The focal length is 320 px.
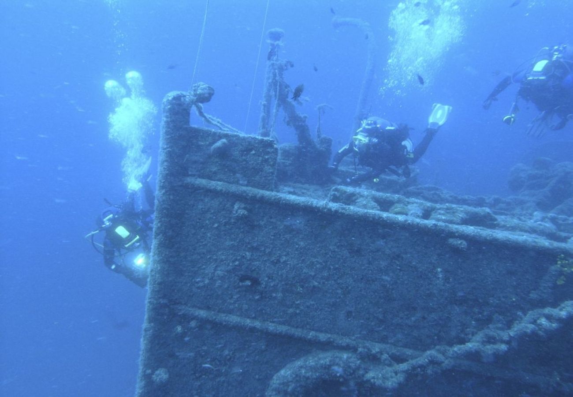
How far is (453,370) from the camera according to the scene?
2.52 metres

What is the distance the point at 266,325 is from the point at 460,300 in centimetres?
160

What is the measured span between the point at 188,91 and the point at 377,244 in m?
2.24

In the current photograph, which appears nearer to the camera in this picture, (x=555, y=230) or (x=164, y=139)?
(x=164, y=139)

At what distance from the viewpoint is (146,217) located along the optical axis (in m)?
7.32

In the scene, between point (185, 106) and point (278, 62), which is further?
point (278, 62)

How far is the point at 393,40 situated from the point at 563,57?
236 feet

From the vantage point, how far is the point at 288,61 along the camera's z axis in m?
6.14

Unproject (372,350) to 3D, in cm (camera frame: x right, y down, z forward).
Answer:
(71, 124, 264)

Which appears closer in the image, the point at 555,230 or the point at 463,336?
the point at 463,336

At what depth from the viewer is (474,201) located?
6.52 meters

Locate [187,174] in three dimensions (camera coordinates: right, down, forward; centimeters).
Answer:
(-87, -21, 280)

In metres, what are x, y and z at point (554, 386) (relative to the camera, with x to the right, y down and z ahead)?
(2.02, 1.42, 2.43)

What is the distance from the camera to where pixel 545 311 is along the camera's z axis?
2.38 meters

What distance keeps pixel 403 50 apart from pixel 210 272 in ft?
184

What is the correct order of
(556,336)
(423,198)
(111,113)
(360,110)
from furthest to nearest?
(111,113) > (360,110) > (423,198) > (556,336)

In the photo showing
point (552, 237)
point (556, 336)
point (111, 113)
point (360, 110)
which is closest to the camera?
point (556, 336)

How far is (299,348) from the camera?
2736 mm

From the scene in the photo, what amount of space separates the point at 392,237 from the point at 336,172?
3609mm

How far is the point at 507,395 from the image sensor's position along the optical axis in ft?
8.29

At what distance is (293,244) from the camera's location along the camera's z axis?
8.92ft

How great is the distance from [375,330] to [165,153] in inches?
91.4

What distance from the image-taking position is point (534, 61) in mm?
7973
